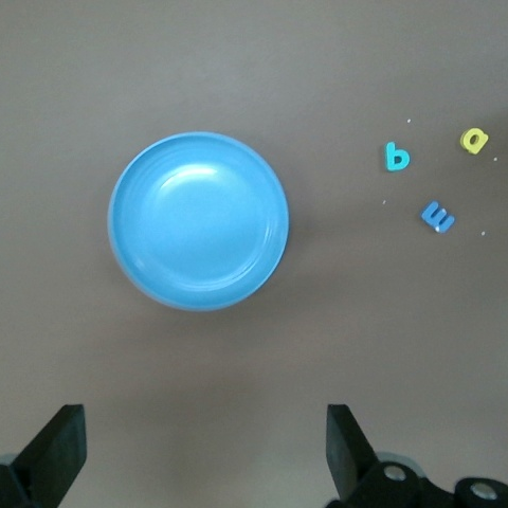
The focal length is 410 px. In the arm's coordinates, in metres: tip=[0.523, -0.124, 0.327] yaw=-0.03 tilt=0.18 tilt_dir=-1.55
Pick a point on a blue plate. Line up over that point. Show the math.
Blue plate: at (198, 214)
Where the gripper would land: (220, 238)
Gap right in the picture ~ -0.025 m
Gap up in the picture ~ 0.029 m
Picture right, in the arm's axes = (cos(yaw), sin(yaw)) = (cos(-0.03), sin(-0.03)) = (1.000, -0.030)
Picture up, in the arm's axes = (-sin(yaw), cos(yaw)) = (0.030, 1.000)
Move = gap right * picture right + gap up * picture up = -0.025 * (1.000, -0.030) + 0.029 * (0.030, 1.000) = (-0.024, 0.030) m
New position = tip + move = (0.523, -0.124) + (-0.024, 0.030) = (0.499, -0.094) m
Length of the move = sqrt((-0.024)**2 + 0.030**2) = 0.038 m
Lined up to begin with (within 0.02 m)? 0.038 >= 0.02, so no
